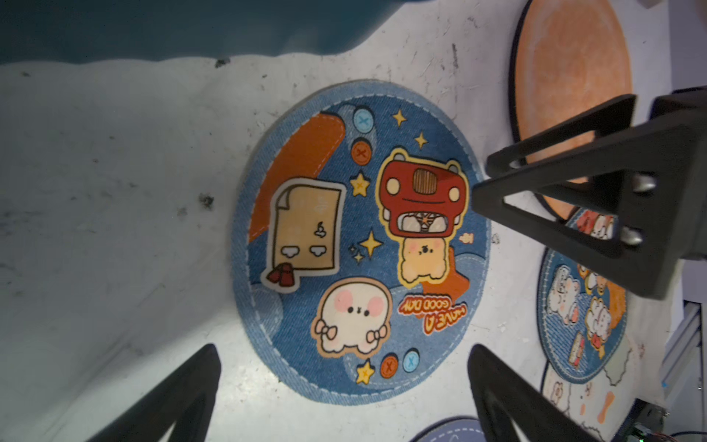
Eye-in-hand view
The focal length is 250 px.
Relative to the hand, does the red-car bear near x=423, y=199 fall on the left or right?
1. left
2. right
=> 2
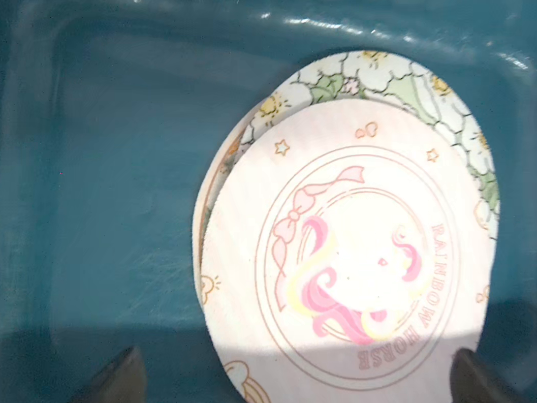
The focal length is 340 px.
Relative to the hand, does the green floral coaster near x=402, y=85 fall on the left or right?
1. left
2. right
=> 2
